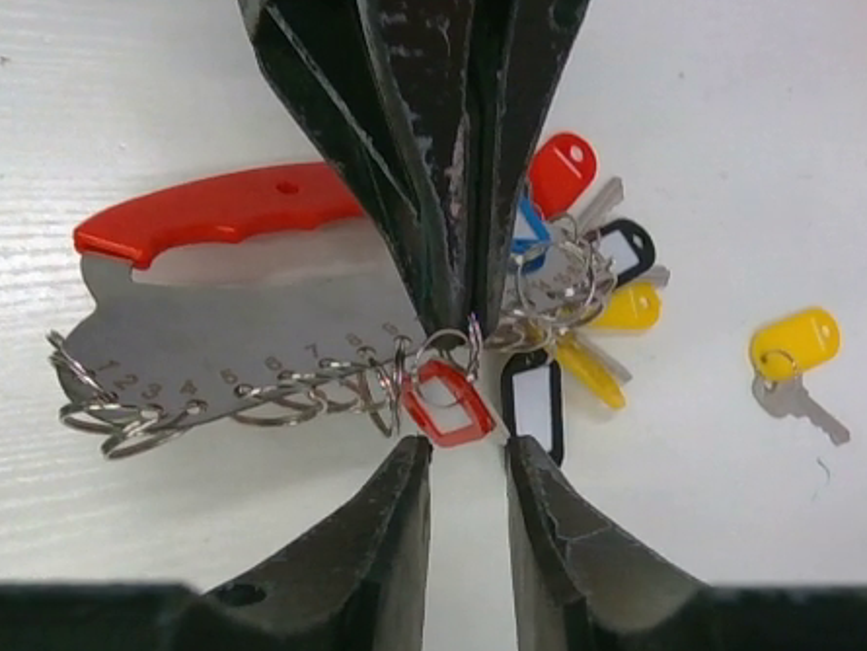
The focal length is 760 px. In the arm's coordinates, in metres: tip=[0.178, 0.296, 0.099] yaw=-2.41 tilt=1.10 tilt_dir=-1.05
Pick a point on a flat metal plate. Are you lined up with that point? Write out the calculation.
Flat metal plate: pixel (246, 312)
Going straight down, the gripper lands at: (355, 462)
Offset right in the image ≈ -0.039 m
Offset up in the image ≈ 0.033 m
Image right, in the arm's axes = (cos(yaw), sin(yaw)) = (cos(-2.41), sin(-2.41)) = (-0.744, -0.668)
Image up, in the arm's axes = (-sin(yaw), cos(yaw)) = (0.668, -0.744)
Move = offset right × image right + offset up × image up = -0.039 × (-0.744, -0.668) + 0.033 × (0.668, -0.744) = (0.051, 0.002) m
Goal = tip + move = (0.178, 0.296) + (0.051, 0.002) = (0.229, 0.298) m
Length of the move = √(0.051² + 0.002²) = 0.051 m
Lined up (within 0.02 m)? 0.051 ≥ 0.02, so no
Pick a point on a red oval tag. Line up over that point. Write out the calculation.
Red oval tag: pixel (447, 402)
Going straight down, the gripper lands at: (355, 462)
Offset right in the image ≈ 0.006 m
Offset up in the image ≈ 0.012 m
Image right, in the arm's axes = (cos(yaw), sin(yaw)) = (cos(-2.41), sin(-2.41)) = (-0.744, -0.668)
Image up, in the arm's axes = (-sin(yaw), cos(yaw)) = (0.668, -0.744)
Move = offset right × image right + offset up × image up = 0.006 × (-0.744, -0.668) + 0.012 × (0.668, -0.744) = (0.004, -0.013) m
Goal = tip + move = (0.178, 0.296) + (0.004, -0.013) = (0.182, 0.283) m
Length of the move = √(0.004² + (-0.013)²) = 0.014 m
Lined up before moving (within 0.02 m)? 0.014 < 0.02, so yes
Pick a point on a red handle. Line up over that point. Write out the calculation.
Red handle: pixel (226, 207)
Going straight down, the gripper lands at: (355, 462)
Offset right in the image ≈ -0.043 m
Offset up in the image ≈ 0.068 m
Image right, in the arm's axes = (cos(yaw), sin(yaw)) = (cos(-2.41), sin(-2.41)) = (-0.744, -0.668)
Image up, in the arm's axes = (-sin(yaw), cos(yaw)) = (0.668, -0.744)
Move = offset right × image right + offset up × image up = -0.043 × (-0.744, -0.668) + 0.068 × (0.668, -0.744) = (0.077, -0.022) m
Goal = tip + move = (0.178, 0.296) + (0.077, -0.022) = (0.255, 0.274) m
Length of the move = √(0.077² + (-0.022)²) = 0.080 m
Lined up before moving (within 0.02 m)? 0.080 ≥ 0.02, so no
